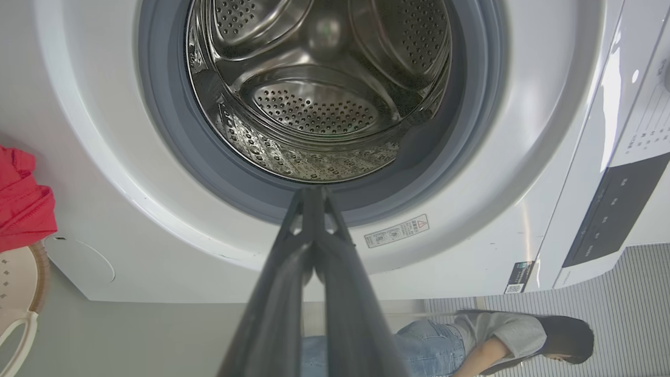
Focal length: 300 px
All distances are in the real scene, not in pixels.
the spot at column 490, row 244 distance from the spot at column 387, row 174 = 14.9cm
foreground pick, the spot at column 254, row 180 vs the spot at column 270, row 29 = the spot at column 254, row 180
depth to the spot at column 33, row 291 = 31.4cm
the spot at column 387, row 174 minus the spot at column 610, row 141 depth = 10.0cm
the spot at column 201, row 259 z-depth = 40.3cm
lens-to-spot at column 490, row 244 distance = 37.3cm
